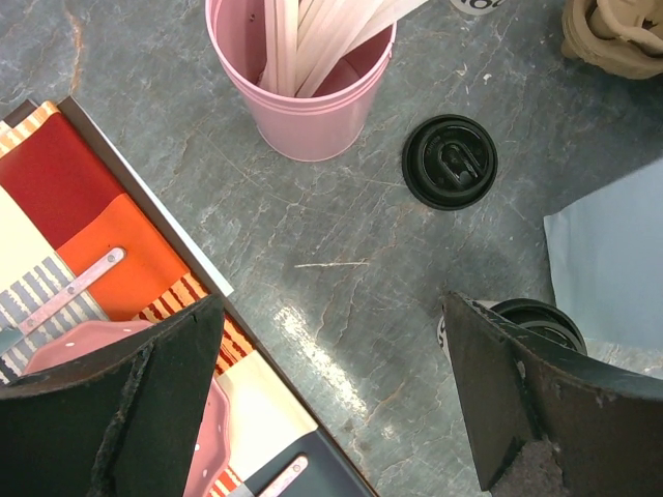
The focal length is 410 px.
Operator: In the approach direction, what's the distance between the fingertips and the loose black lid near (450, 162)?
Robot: ~0.215 m.
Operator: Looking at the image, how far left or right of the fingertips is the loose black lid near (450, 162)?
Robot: Right 0.104 m.
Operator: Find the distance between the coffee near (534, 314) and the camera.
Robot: ~0.269 m.
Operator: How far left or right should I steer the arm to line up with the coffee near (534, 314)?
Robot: Right 0.133 m.
